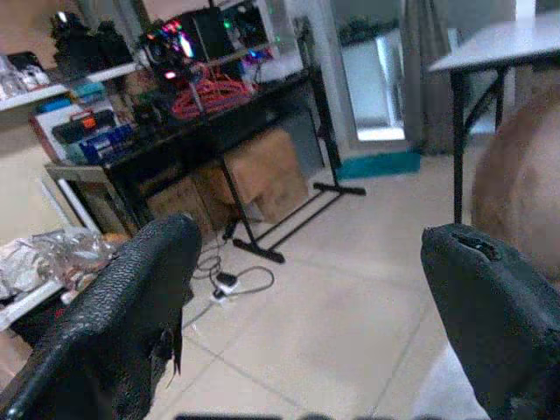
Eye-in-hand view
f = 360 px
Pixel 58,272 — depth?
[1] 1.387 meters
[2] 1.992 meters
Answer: 1
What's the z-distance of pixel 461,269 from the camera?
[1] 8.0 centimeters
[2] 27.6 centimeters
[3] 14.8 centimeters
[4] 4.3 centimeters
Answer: 1
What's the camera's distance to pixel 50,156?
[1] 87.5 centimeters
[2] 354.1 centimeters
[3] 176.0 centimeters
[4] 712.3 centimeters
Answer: 3
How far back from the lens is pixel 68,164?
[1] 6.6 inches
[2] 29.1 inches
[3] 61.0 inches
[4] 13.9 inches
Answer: 3
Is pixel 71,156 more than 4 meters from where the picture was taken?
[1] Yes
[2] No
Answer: 2
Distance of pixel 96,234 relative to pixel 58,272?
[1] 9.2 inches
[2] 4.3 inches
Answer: 1
